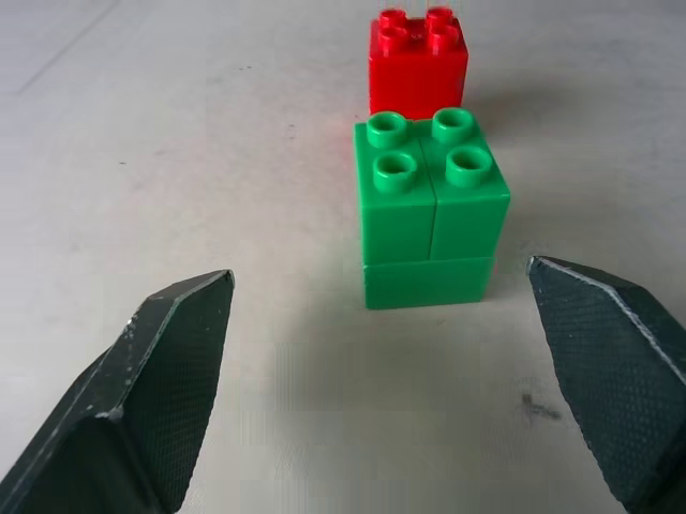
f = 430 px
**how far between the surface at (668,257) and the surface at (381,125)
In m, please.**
0.089 m.

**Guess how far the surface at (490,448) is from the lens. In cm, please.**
8.7 cm.

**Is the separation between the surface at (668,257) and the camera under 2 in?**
No.

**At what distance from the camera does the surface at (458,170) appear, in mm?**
88 mm.

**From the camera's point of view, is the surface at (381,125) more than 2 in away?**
Yes.

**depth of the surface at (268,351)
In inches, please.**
4.2 in.

